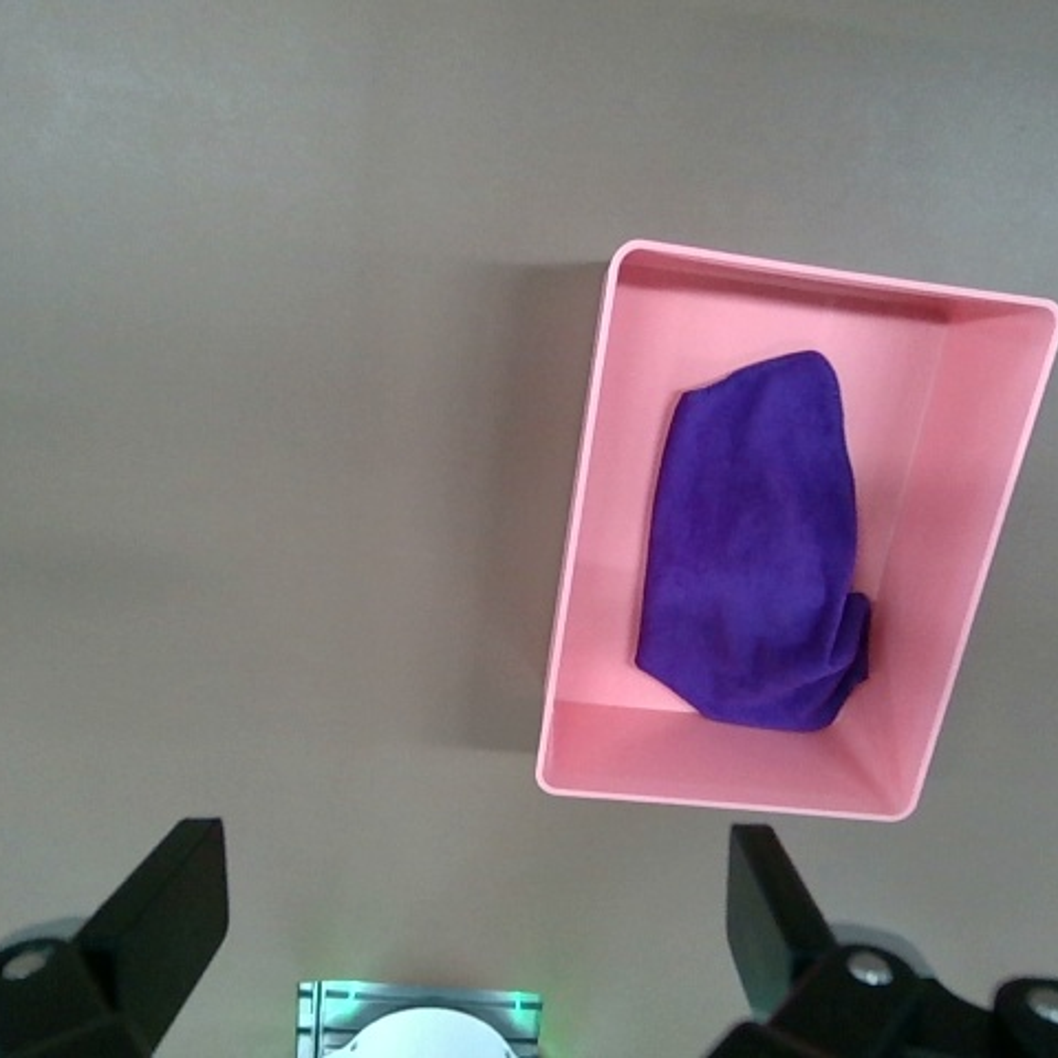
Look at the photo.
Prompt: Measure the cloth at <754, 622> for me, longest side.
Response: 25.4 cm

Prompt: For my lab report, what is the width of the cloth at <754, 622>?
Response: 13.4 cm

